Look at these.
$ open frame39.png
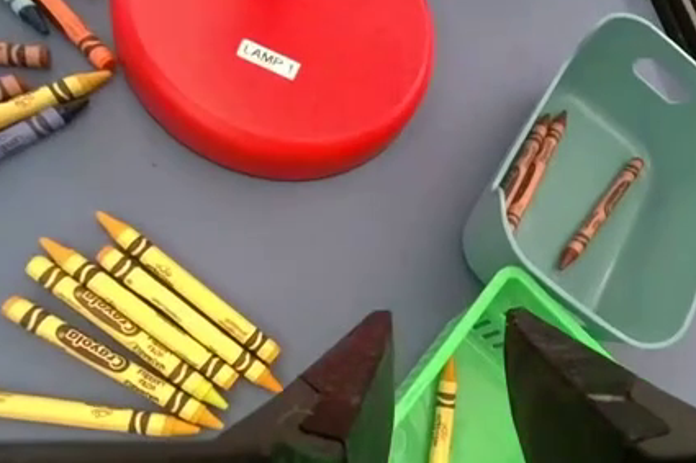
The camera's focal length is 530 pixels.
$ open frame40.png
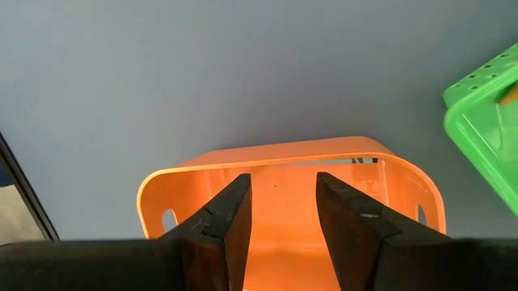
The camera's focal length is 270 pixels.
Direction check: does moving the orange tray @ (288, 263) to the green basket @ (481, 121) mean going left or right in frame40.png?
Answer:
right
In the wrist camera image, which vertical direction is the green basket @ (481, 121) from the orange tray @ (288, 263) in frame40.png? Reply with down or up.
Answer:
up
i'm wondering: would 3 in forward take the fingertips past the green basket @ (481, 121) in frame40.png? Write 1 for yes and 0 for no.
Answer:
1
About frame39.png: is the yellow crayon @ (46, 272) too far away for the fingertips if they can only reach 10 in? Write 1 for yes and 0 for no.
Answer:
0
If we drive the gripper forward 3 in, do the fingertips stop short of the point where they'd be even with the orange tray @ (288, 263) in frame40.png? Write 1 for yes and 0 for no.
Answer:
0
